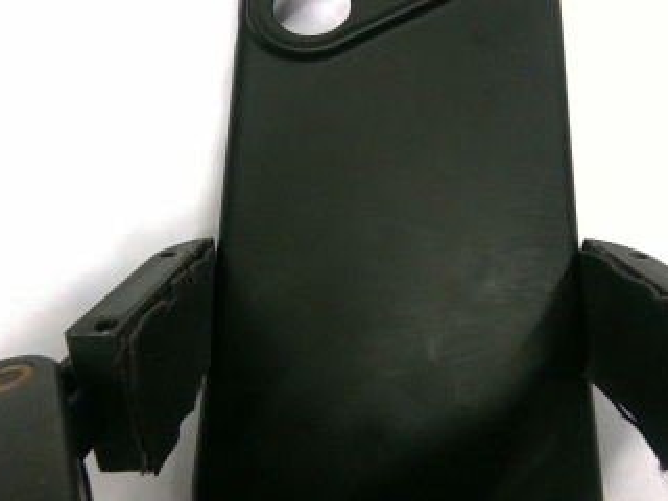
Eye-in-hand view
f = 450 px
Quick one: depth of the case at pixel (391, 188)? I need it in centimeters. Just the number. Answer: 9.2
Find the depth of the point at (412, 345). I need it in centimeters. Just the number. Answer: 8.5
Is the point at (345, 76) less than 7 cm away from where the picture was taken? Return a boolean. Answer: False
